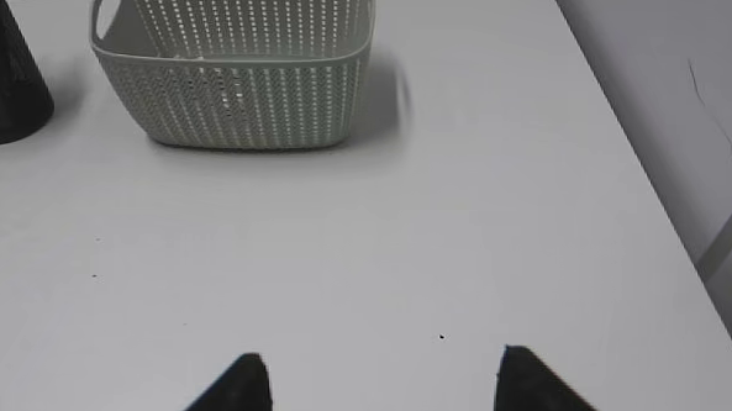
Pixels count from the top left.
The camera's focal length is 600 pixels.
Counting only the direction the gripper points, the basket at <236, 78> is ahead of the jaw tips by 0.35 metres.
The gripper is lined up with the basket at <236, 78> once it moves 0.10 metres left and 0.02 metres up.
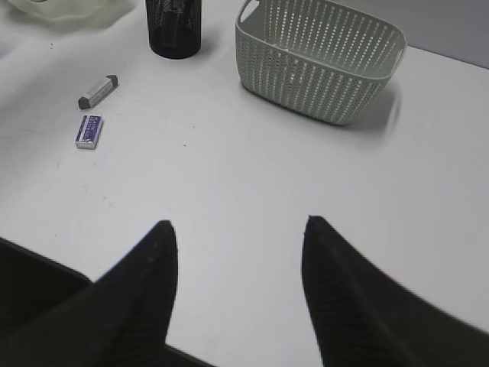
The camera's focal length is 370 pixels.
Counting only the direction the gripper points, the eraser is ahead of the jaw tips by 0.32 metres.
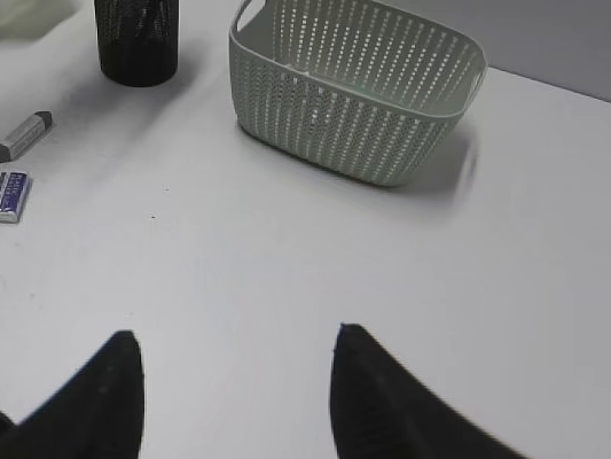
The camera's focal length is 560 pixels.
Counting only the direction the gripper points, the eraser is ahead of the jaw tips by 0.32 metres.
